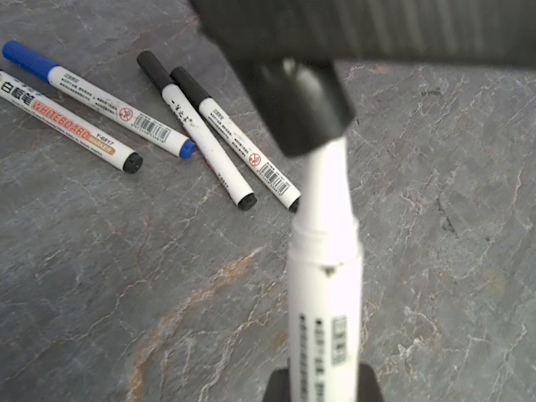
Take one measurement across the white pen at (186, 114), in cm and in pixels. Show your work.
True size: about 14.0 cm
Edges: (143, 52), (251, 207)
Size in the image = sqrt((251 - 143)^2 + (207 - 52)^2) = 189 px
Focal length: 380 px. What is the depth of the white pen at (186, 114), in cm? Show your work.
Depth = focal length * true size / size in the image = 380 * 14.0 / 189 = 28.1 cm
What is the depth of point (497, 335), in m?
0.279
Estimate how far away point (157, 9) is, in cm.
32.1
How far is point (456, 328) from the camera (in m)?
0.271
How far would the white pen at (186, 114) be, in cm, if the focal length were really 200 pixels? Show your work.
Depth = focal length * true size / size in the image = 200 * 14.0 / 189 = 14.8 cm
